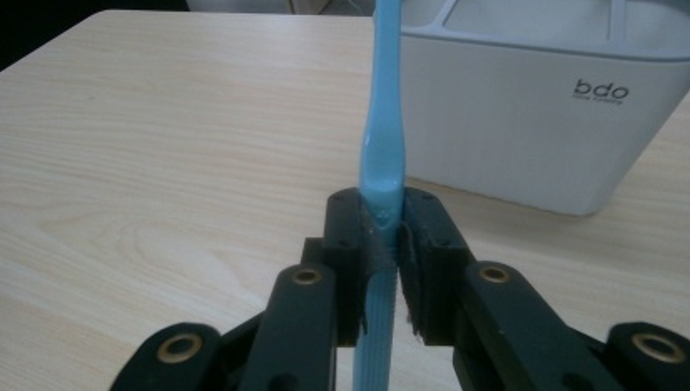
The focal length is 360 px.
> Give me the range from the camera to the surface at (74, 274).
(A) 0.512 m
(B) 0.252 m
(B) 0.252 m
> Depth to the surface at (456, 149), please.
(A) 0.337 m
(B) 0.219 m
(B) 0.219 m
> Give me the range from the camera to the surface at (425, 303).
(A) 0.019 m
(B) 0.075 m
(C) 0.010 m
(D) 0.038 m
(B) 0.075 m
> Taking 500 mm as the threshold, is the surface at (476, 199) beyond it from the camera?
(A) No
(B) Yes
(A) No
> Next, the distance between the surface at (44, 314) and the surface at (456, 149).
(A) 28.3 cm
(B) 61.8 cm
(A) 28.3 cm
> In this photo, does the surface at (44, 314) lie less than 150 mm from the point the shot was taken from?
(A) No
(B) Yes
(A) No
